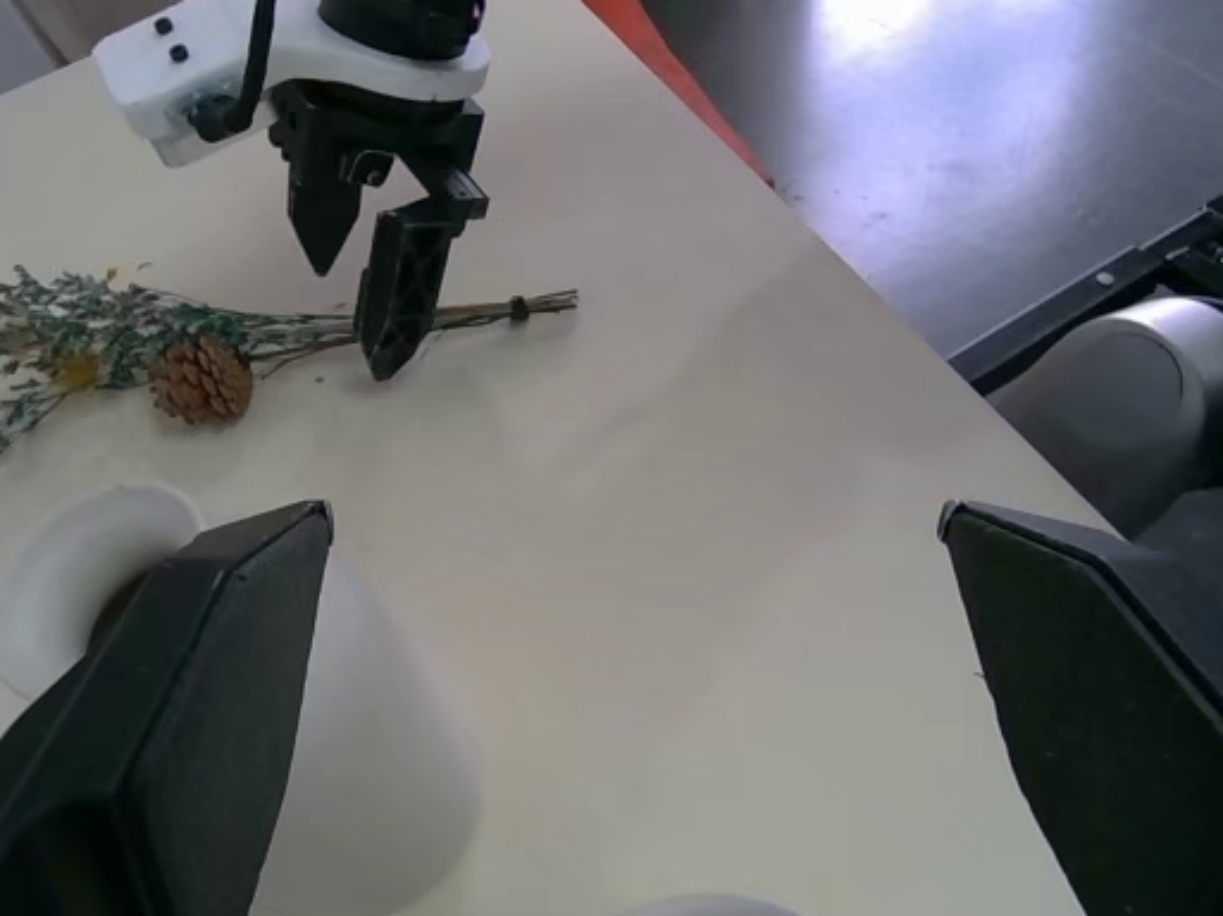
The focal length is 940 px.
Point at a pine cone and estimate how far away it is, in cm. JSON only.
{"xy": [201, 378], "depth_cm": 36.6}
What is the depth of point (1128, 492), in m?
0.386
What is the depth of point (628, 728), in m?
0.278
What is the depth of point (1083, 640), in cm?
7.7
